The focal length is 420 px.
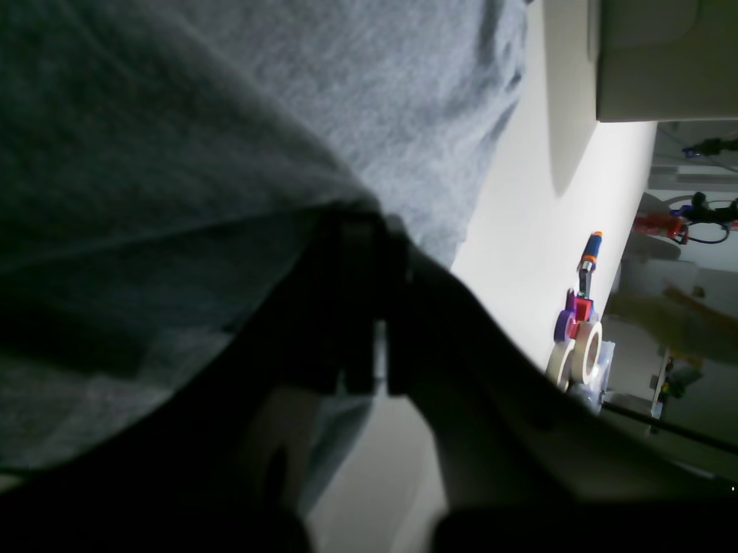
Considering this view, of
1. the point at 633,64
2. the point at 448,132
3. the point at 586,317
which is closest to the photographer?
the point at 448,132

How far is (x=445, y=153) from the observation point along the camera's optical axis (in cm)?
26.1

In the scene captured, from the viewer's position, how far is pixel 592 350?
2.535 feet

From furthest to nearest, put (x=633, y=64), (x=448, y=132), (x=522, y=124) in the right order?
(x=633, y=64), (x=522, y=124), (x=448, y=132)

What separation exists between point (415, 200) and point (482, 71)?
100mm

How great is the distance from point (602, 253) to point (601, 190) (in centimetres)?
17.2

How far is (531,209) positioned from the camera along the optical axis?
0.453 m

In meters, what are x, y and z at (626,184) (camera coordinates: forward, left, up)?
(1.009, -0.625, 0.223)

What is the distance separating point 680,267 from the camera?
3.557 m

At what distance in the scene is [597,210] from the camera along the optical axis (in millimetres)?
770

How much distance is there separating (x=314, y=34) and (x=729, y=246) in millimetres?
4347

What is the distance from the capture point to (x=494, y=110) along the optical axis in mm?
287

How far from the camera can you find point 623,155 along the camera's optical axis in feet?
2.943

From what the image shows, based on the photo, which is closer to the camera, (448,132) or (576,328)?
(448,132)

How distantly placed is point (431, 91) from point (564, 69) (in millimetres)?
305

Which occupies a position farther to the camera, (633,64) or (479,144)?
(633,64)

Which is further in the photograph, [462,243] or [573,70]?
[573,70]

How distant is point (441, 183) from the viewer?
0.266m

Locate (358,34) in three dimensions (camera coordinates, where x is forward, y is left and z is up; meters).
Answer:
(0.189, 0.005, 0.109)

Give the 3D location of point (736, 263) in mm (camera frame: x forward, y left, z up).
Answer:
(3368, -2998, 110)

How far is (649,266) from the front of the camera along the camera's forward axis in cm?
364.6

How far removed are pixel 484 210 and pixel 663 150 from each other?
1603mm

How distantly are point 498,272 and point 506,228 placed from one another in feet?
0.139
